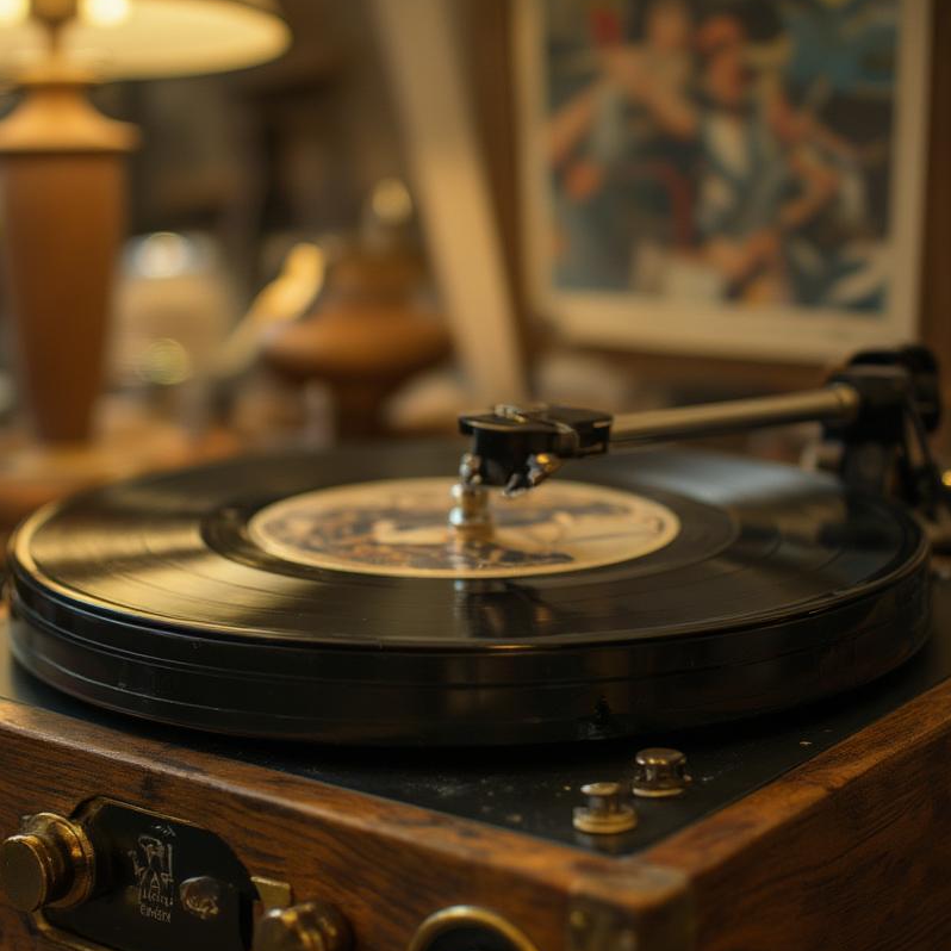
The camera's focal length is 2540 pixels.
Please give distance of the vinyl record at x=449, y=613 from the brass corner bracket at x=632, y=936.
a: 14.0cm b: 6.8cm
-> a
Can you see whether the tonearm or the brass corner bracket at x=632, y=936 is farther from the camera?
a: the tonearm b: the brass corner bracket
-> a
What's the real length of the vinyl record, longest dimension?
a: 4.3cm b: 27.5cm c: 14.9cm d: 8.0cm
-> b
length the record label please
a: 22.2cm b: 14.2cm
-> b
Any idea how far the tonearm at x=838, y=404 is from the record label at x=443, y=551?
a: 15.9cm b: 7.9cm
-> a
